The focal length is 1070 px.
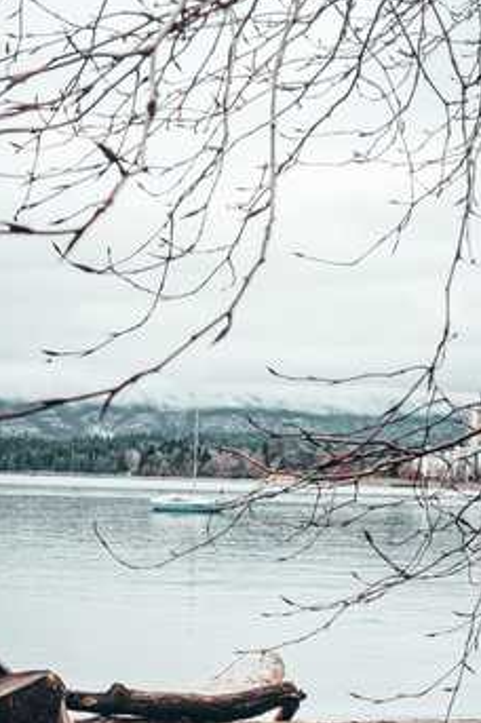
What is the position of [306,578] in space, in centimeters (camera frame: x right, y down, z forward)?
(177, 585, 2904)

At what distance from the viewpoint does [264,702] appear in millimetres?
5022

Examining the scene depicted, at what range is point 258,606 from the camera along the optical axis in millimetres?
23079

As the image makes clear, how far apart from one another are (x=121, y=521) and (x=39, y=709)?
55917mm

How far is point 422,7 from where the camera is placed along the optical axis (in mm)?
2403

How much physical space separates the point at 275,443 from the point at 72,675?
38.9 feet

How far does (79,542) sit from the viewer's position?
40.7 metres

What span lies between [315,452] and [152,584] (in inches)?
992

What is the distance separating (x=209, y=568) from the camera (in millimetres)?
31714

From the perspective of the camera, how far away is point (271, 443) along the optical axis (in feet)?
9.72

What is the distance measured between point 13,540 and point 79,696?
118 feet

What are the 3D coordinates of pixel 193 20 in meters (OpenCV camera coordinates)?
(-0.10, -0.71, 2.21)

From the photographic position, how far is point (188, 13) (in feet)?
7.36

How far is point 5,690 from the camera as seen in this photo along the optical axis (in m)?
4.06

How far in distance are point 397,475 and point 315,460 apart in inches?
8.6

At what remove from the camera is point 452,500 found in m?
3.28

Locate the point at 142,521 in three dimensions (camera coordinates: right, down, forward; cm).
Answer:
(-571, 928, 6198)
